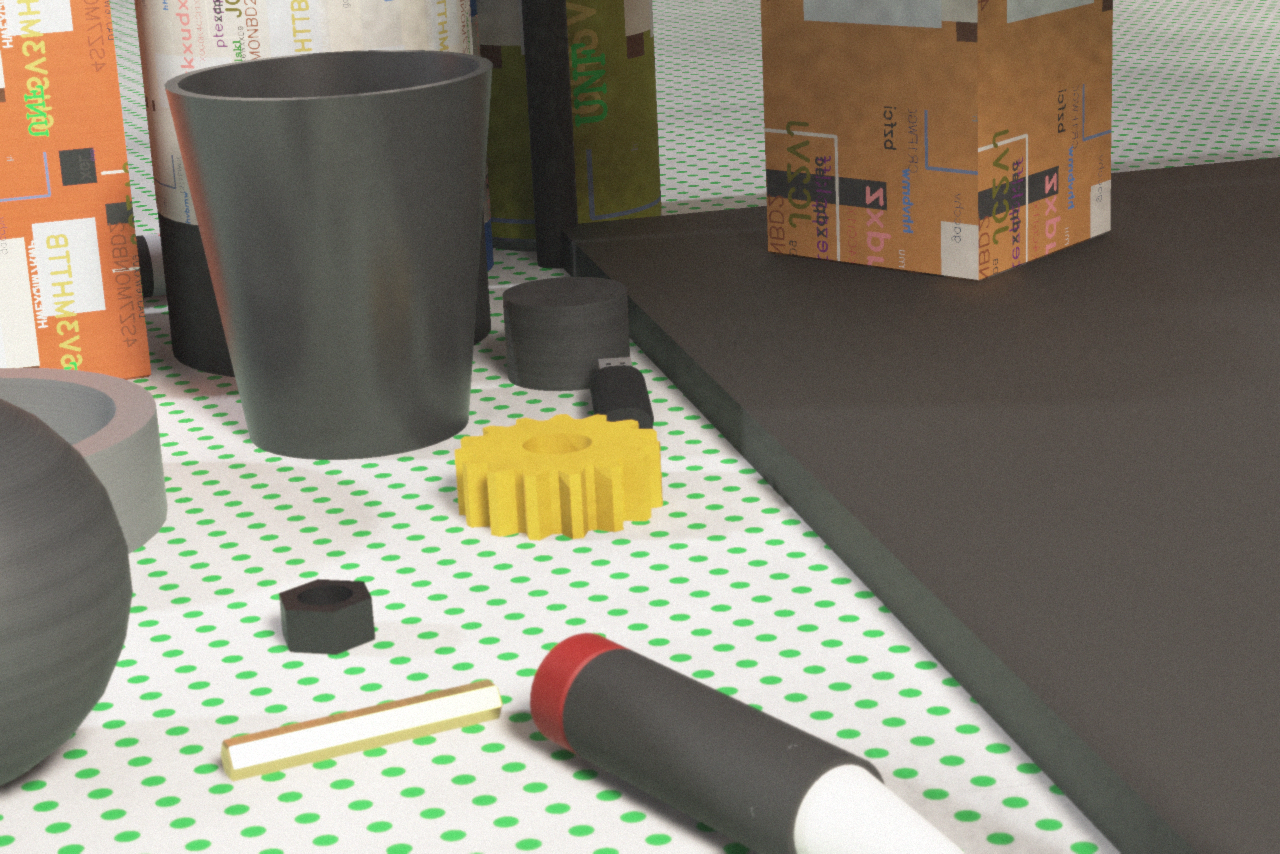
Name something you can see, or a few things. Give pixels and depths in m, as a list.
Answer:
- gear [559, 476]: 0.481 m

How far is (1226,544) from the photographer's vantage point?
42.7 centimetres

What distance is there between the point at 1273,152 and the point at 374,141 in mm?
437

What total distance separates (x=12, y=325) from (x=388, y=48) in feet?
0.396

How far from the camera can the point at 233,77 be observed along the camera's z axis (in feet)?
1.848

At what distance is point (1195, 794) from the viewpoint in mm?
331

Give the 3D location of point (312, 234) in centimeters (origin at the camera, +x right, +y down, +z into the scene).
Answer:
(-7.2, -4.3, 51.8)

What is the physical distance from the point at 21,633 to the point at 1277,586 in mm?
210

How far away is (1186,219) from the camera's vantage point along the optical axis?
687mm

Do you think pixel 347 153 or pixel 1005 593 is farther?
pixel 347 153

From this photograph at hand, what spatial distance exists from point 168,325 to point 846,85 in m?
0.204

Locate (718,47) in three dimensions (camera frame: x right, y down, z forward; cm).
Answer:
(3.9, -18.9, 116.7)

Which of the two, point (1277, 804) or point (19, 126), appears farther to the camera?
point (19, 126)

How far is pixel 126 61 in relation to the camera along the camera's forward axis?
1.221 metres

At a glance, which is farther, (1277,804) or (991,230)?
(991,230)

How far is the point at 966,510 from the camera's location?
45.1cm

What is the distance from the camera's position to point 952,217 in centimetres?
62.5

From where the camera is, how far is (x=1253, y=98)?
3.123ft
